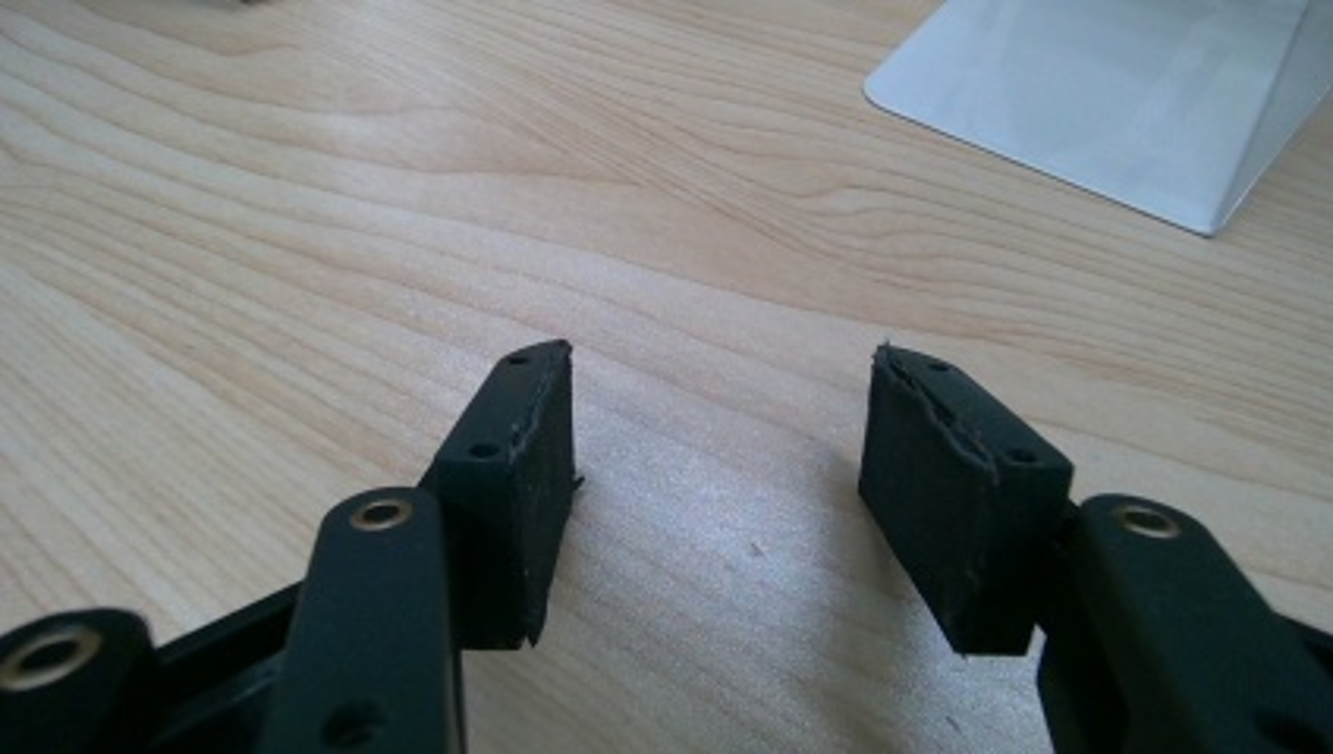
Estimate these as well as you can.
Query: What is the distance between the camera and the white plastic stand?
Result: About 16.7 cm.
